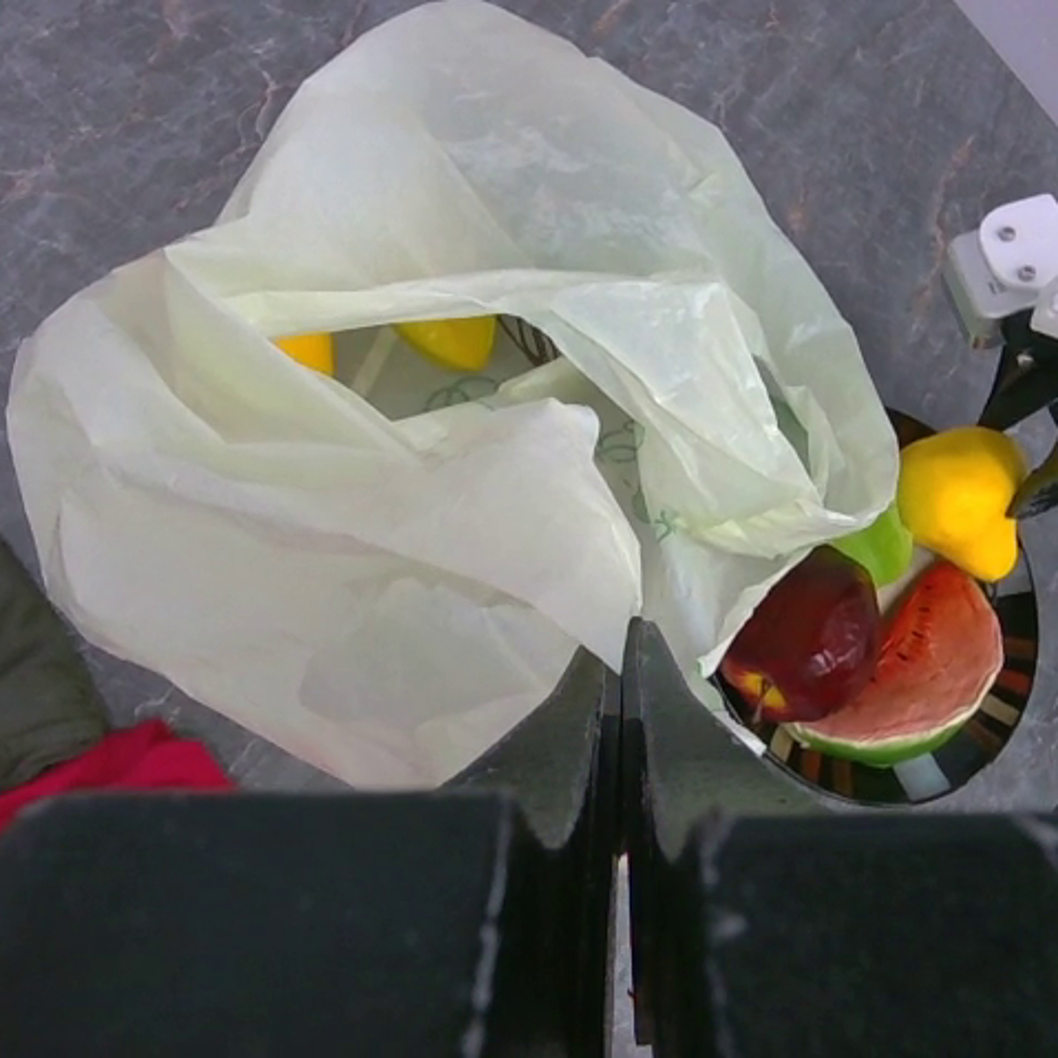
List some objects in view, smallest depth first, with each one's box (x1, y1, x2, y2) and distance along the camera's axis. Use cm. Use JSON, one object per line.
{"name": "red apple", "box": [720, 546, 881, 722], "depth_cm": 39.3}
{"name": "green fruit", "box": [833, 504, 914, 588], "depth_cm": 45.0}
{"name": "watermelon slice", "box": [789, 561, 1003, 766], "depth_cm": 45.8}
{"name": "black wire basket", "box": [716, 413, 1038, 806], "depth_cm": 46.2}

